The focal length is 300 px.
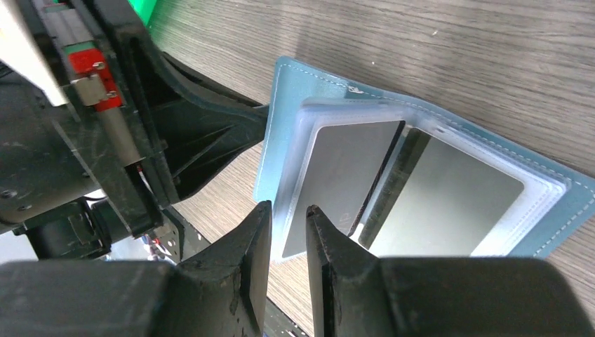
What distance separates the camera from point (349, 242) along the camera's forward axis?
94 millimetres

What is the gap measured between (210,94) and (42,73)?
6.7 cm

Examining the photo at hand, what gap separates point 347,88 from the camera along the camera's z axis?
0.518 feet

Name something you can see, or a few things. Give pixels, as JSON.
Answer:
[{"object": "holder", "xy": [281, 140]}]

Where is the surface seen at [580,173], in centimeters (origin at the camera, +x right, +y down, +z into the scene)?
(11.4, 0.0, 11.9)

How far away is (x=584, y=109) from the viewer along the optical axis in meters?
0.113

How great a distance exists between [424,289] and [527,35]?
132 mm

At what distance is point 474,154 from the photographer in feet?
0.442

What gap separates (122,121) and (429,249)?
0.517ft

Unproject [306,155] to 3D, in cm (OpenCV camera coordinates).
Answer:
(0.6, -0.7, 13.2)

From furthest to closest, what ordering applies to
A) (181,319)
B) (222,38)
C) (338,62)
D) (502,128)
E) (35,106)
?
(222,38), (338,62), (502,128), (35,106), (181,319)

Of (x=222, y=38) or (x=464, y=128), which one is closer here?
(x=464, y=128)

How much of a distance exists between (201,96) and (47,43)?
57 mm

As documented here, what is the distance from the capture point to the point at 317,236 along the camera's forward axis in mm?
100

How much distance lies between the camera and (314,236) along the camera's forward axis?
10.2cm

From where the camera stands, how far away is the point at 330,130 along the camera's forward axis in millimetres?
129

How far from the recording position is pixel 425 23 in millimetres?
138

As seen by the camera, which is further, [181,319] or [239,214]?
[239,214]
